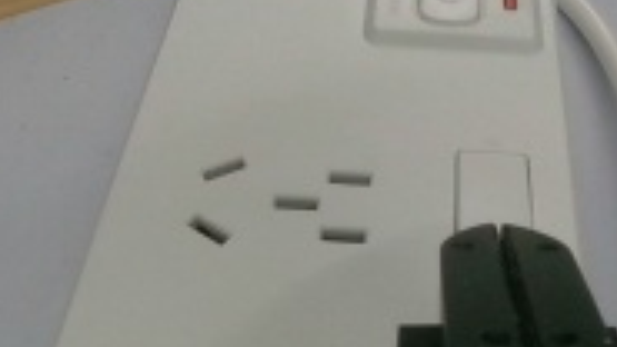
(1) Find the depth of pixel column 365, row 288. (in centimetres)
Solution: approximately 12 cm
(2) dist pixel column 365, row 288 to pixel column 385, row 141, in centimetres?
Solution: approximately 3 cm
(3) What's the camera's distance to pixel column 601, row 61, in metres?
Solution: approximately 0.18 m
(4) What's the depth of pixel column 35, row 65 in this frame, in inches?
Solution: approximately 8 in
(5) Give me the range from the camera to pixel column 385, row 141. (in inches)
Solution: approximately 6 in
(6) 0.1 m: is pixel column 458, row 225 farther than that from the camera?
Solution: yes
